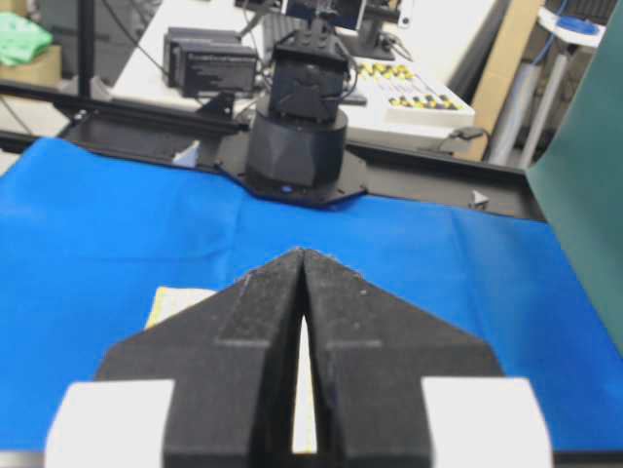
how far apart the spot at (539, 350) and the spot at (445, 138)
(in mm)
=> Approximately 581 mm.
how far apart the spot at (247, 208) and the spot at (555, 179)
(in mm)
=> Approximately 374 mm.
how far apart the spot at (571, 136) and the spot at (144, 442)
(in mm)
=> Approximately 747 mm.
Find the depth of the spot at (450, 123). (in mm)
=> Approximately 1204 mm.
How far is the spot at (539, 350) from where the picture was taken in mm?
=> Approximately 617 mm.
